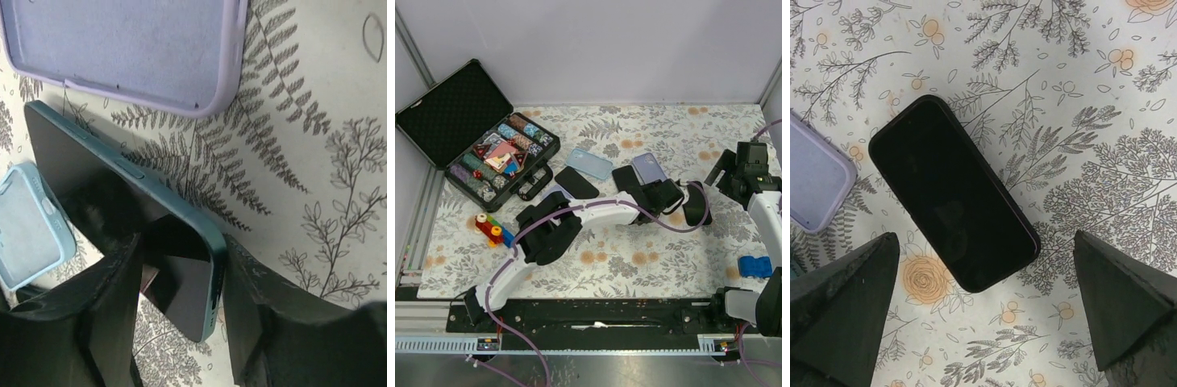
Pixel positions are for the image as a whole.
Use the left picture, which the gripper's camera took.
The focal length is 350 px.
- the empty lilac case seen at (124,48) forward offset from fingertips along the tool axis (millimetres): 64
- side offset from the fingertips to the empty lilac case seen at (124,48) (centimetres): 2.5 left
